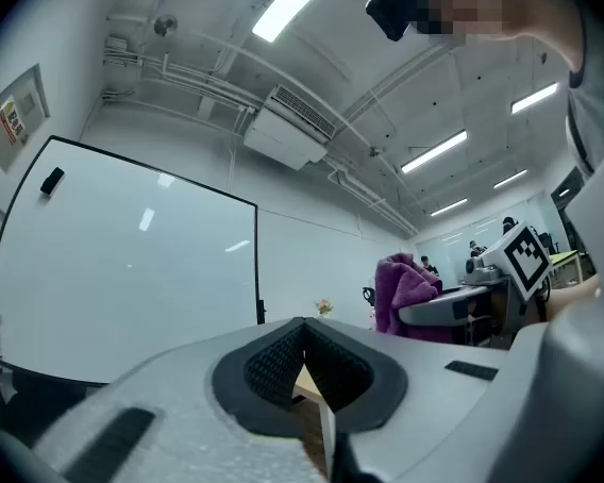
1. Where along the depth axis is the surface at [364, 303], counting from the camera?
245cm
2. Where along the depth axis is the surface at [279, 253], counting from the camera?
180cm
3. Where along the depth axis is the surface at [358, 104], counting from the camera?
177cm
